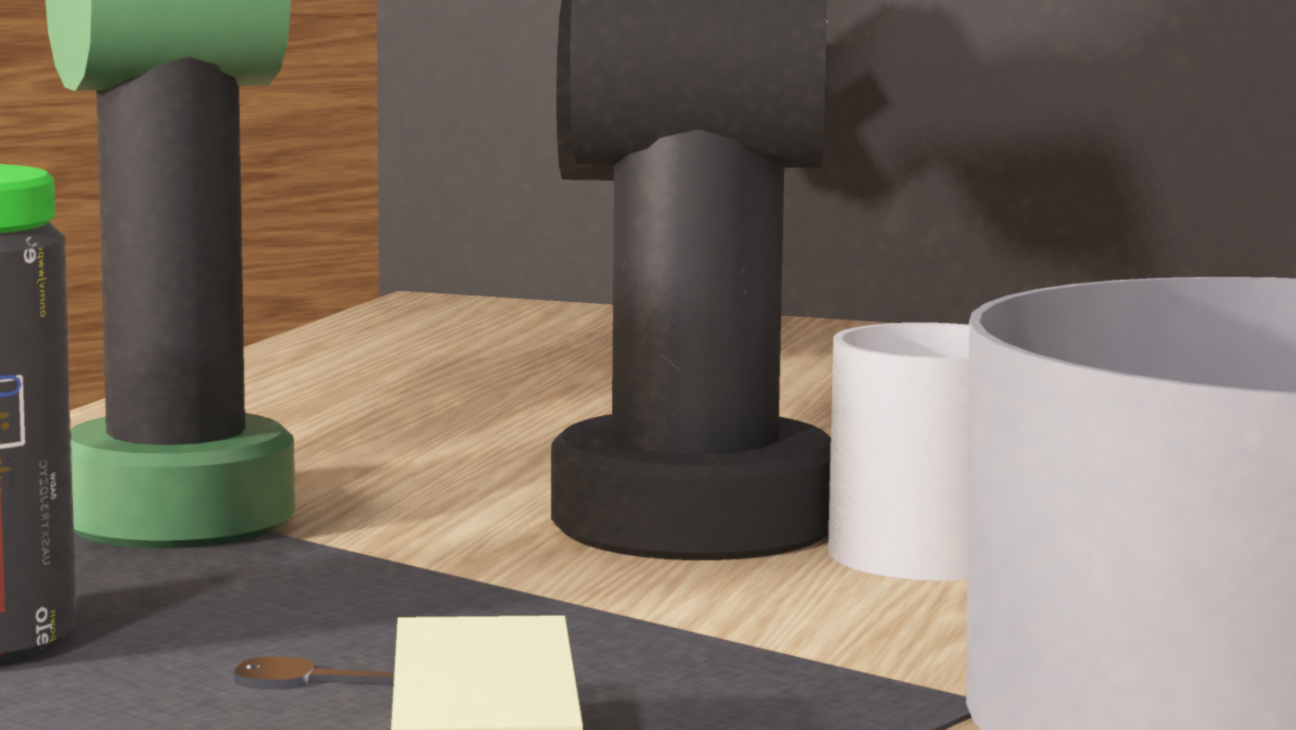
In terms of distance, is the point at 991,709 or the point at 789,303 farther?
the point at 789,303

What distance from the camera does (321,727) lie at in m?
0.760

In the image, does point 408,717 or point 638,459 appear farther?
point 638,459

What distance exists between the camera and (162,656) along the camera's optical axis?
82.6cm

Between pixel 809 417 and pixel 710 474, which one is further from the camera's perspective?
pixel 809 417

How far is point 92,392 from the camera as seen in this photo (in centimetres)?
454.4

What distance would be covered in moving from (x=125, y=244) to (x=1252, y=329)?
1.302ft

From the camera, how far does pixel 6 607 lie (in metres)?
0.806

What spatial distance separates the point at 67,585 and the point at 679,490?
227 millimetres

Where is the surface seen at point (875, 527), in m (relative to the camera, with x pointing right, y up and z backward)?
(0.080, -0.057, -0.934)

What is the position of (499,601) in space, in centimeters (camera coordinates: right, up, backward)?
(-5.0, -8.0, -89.1)

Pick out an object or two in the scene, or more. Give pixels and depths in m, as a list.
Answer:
- key [298,673]: 0.799 m

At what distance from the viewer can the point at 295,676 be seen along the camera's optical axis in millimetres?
796

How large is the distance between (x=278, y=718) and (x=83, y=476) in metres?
0.221

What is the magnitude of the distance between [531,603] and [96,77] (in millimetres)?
243

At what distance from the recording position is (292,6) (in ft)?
15.326

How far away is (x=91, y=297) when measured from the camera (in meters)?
4.516

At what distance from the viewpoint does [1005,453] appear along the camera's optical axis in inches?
28.84
